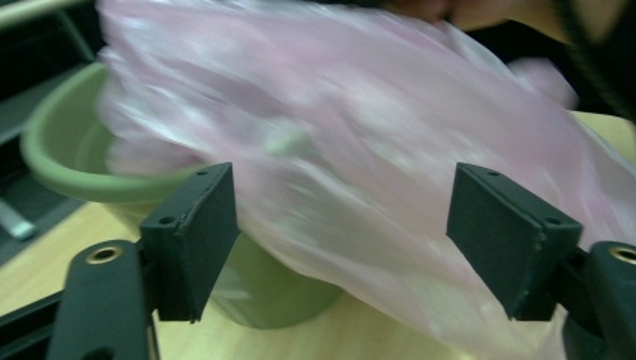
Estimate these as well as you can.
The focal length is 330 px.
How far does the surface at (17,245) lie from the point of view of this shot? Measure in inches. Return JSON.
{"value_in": 52.5}
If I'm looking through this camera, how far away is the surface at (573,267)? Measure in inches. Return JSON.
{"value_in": 2.8}
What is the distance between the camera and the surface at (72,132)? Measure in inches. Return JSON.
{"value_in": 8.3}
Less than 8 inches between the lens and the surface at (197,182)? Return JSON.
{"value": true}
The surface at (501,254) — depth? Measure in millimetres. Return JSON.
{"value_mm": 81}
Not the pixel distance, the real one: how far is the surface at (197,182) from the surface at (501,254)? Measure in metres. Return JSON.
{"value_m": 0.081}
